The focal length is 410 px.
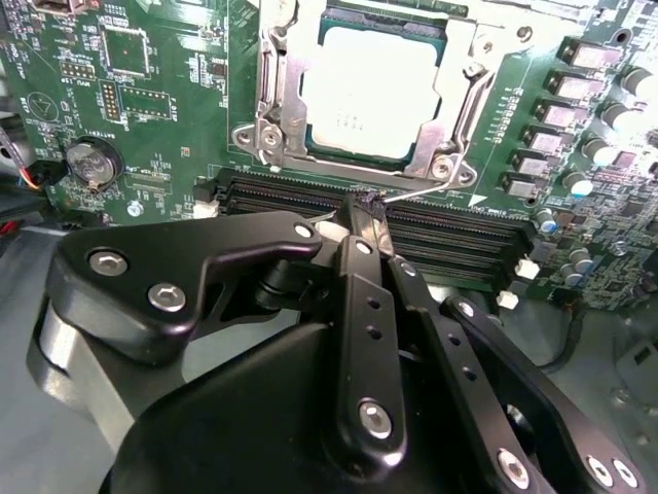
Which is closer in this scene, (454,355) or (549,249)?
(454,355)

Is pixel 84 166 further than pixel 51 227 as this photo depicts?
No

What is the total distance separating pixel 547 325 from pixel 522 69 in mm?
127

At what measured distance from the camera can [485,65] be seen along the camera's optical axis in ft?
0.456

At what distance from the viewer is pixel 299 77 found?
14.5 centimetres

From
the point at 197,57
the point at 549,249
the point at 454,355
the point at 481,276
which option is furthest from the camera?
the point at 481,276

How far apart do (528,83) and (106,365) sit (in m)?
0.156

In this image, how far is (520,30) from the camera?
5.29 inches

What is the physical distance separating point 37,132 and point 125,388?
16.2cm

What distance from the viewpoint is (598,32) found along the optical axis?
0.438 feet

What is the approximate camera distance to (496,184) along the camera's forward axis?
17.2 centimetres

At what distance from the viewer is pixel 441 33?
133 millimetres

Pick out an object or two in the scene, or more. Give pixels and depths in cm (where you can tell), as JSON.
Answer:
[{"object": "cpu cover", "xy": [297, 98], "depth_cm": 14.9}, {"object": "green circuit board", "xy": [155, 153], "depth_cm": 17.7}, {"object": "thin wire locking lever", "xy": [422, 190]}]

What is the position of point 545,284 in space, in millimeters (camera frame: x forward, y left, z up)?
(206, -111, -20)

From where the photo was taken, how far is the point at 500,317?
205 mm

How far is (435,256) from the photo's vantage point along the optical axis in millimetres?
197

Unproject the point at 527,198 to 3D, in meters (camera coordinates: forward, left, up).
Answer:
(0.175, -0.087, 0.020)

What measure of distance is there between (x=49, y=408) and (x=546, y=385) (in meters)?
0.155
